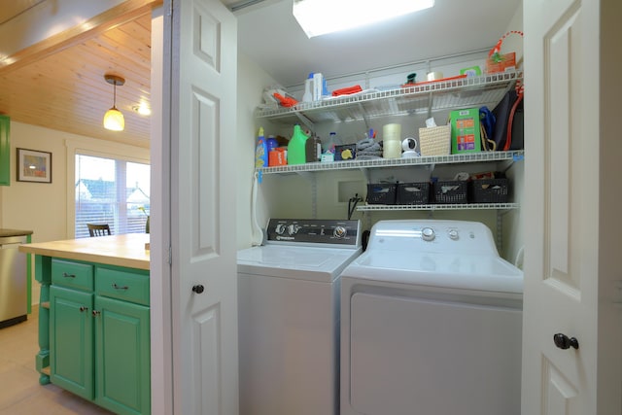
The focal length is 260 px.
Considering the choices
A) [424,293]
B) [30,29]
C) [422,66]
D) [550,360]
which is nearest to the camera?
[550,360]

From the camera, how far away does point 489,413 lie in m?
1.00

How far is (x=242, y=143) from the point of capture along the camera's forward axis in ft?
5.97

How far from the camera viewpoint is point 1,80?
2.04m

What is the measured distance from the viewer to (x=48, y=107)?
2652 millimetres

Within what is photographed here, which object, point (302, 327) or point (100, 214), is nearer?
point (302, 327)

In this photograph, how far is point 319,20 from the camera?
1.43 meters

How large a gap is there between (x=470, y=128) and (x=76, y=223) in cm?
490

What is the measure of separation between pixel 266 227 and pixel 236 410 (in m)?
1.17

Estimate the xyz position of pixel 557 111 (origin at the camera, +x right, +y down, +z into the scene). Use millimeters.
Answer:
(639, -250, 666)

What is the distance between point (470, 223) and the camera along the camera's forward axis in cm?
155

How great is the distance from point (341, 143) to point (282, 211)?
2.66 feet

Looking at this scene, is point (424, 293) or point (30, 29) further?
point (30, 29)

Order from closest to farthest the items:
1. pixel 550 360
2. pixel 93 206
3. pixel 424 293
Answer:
pixel 550 360
pixel 424 293
pixel 93 206

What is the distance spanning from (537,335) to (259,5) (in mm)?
1578

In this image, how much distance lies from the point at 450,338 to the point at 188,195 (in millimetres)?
1179

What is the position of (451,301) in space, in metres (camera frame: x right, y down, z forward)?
(0.58, 0.39, 1.06)

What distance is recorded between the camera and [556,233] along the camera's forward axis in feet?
2.20

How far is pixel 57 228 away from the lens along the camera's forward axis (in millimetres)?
3439

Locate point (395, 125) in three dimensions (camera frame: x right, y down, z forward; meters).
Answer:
(0.56, -0.54, 1.70)

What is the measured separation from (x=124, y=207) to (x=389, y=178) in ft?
15.0

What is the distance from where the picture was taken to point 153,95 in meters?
0.99

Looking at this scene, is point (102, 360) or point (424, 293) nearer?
point (424, 293)
